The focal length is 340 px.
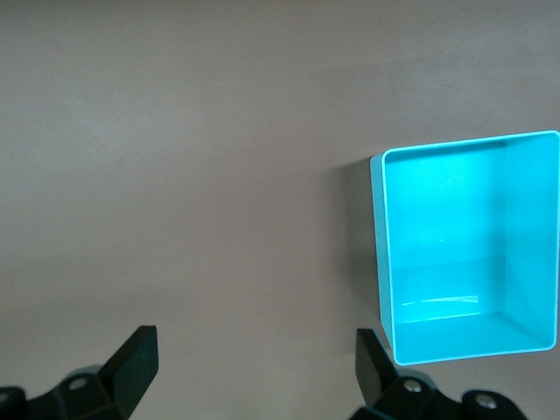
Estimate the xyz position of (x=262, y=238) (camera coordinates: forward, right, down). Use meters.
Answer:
(0.572, -0.032, 0.046)

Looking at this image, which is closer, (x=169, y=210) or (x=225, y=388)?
(x=169, y=210)

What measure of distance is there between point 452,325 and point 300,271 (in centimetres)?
27.9

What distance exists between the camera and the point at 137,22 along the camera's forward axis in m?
0.511

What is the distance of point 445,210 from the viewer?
566 millimetres

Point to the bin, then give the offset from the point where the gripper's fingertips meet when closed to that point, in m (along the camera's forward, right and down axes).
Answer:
(384, 262), offset (0.363, 0.170, 0.021)

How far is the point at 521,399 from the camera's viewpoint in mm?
628

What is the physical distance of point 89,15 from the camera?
50.9cm

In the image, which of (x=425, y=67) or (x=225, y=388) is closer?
(x=425, y=67)

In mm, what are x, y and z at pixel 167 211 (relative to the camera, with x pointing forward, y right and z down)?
(563, -191, 0)

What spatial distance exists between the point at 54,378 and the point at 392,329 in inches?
23.93

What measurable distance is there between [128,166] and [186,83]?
6.47 inches

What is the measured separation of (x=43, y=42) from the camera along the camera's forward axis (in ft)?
1.690

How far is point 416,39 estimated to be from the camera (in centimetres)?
51.8

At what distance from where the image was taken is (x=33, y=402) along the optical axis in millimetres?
105

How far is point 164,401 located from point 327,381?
1.008 ft

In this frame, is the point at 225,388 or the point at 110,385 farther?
the point at 225,388

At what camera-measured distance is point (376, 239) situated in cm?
56.1
